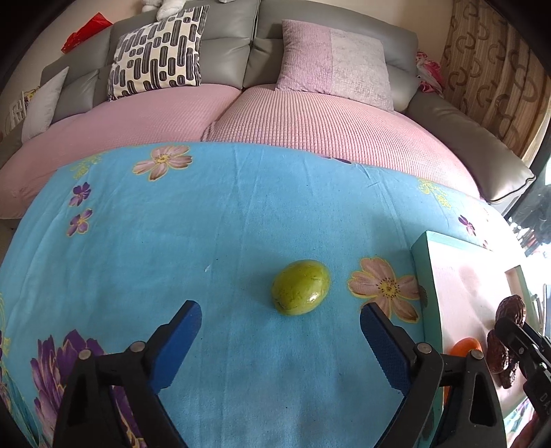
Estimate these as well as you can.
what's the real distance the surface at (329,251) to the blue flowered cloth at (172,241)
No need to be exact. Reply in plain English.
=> Measured in 3D, the distance from the surface at (329,251) to the blue flowered cloth at (172,241) is 15 cm.
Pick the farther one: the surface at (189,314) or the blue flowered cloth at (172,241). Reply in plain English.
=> Of the surface at (189,314) and the blue flowered cloth at (172,241), the one sitting further away is the blue flowered cloth at (172,241).
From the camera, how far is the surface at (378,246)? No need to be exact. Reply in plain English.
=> Looking through the camera, the surface at (378,246) is about 21 cm away.
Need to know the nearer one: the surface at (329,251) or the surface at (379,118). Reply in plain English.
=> Of the two, the surface at (329,251) and the surface at (379,118), the one nearest the camera is the surface at (329,251).
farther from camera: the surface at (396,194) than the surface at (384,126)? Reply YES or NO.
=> NO
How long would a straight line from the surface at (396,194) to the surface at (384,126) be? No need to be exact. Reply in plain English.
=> The segment joining the surface at (396,194) and the surface at (384,126) has a length of 30 cm.
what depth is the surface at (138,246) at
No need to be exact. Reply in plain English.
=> The depth at the surface at (138,246) is 17 cm.
